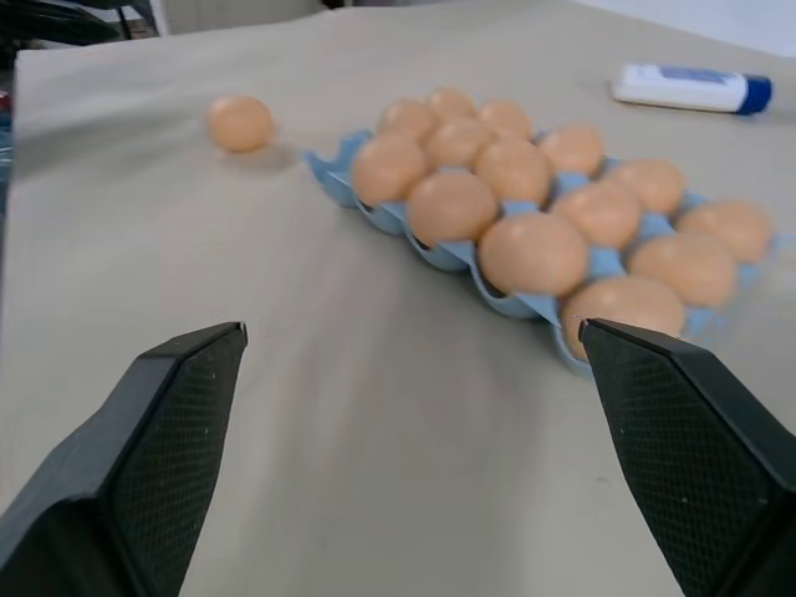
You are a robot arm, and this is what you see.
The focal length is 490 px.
**Is the egg too wide to be grasped by fingers that can open only to 110 millimetres?**
no

**Where the carton at x=333, y=178 currently is, that's where the egg at x=239, y=122 should go; what's the move in the camera's left/right, up/down and forward/back directions? I need it in millimetres. Positive means right and down and forward.**
+78, +55, -51

